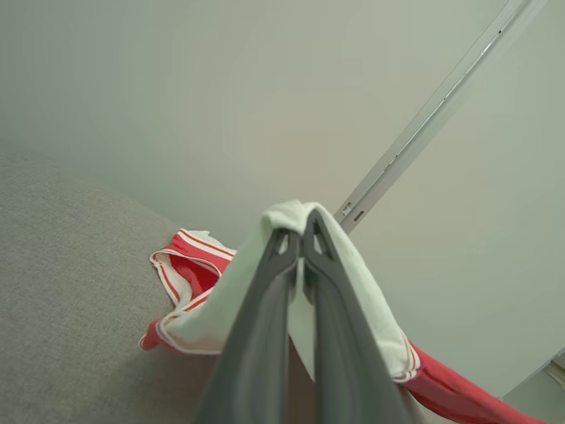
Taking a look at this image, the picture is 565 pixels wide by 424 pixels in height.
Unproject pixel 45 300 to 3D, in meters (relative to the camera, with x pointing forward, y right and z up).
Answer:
(0.225, -0.187, -0.070)

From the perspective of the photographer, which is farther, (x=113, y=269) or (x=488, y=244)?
(x=488, y=244)

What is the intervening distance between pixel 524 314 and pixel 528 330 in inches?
3.38

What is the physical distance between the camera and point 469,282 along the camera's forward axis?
0.886m

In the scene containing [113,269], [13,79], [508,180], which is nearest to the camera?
[113,269]

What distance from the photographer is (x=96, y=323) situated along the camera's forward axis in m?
0.236

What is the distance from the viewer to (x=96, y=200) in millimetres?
366

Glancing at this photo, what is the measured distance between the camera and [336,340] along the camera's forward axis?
0.206 ft

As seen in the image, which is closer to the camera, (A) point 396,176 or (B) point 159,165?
(B) point 159,165

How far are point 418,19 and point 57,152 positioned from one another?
86.0 cm

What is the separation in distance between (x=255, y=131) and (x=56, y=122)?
44.1cm

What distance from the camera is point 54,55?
0.571m

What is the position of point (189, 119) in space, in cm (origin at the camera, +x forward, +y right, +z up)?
(64.2, -20.8, 20.9)

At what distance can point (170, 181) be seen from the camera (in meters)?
0.695

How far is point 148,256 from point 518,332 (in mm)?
1243

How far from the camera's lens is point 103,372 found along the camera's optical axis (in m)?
0.211

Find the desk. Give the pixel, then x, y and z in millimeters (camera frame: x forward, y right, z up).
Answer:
(16, 264), at (234, -220, -44)

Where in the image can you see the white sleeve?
(376, 318)

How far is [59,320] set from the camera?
220 mm
